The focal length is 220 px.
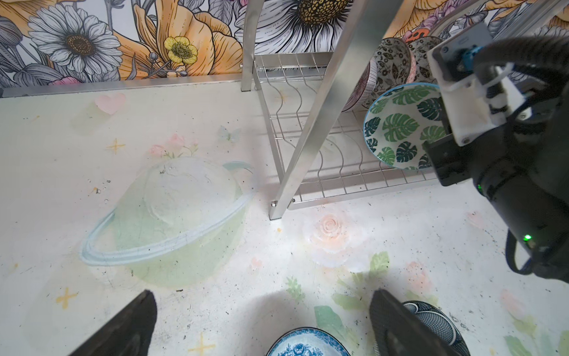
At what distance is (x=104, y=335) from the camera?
0.206 feet

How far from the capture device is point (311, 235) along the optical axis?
0.36 metres

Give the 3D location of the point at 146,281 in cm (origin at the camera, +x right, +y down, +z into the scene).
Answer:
(-19.0, 13.4, 29.0)

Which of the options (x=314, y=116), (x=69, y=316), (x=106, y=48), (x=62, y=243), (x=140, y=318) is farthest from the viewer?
(x=106, y=48)

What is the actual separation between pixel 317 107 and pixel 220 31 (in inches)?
14.43

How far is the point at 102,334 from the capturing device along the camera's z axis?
0.208ft

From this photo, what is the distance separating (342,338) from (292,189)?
21.1cm

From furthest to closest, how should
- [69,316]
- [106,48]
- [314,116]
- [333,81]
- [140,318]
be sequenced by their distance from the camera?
[106,48]
[69,316]
[314,116]
[333,81]
[140,318]

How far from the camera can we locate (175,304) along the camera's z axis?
0.29 metres

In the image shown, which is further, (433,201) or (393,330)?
(433,201)

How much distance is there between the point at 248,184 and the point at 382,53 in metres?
0.36

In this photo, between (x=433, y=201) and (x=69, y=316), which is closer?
(x=69, y=316)

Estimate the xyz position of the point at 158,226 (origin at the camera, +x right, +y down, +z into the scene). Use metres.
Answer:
(-0.193, 0.068, 0.322)

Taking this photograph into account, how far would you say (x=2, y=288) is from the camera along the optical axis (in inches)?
9.91

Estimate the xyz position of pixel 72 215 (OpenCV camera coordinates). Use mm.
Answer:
(-315, 52, 302)

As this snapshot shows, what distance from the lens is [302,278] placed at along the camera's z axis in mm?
336

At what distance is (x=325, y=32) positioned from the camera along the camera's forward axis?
0.48m

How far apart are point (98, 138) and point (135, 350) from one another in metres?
0.41

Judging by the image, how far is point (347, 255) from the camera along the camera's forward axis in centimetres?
36.4

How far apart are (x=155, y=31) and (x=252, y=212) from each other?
1.151 feet

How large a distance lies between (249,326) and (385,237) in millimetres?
254

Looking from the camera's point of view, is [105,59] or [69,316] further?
[105,59]

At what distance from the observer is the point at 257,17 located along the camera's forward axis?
329 mm
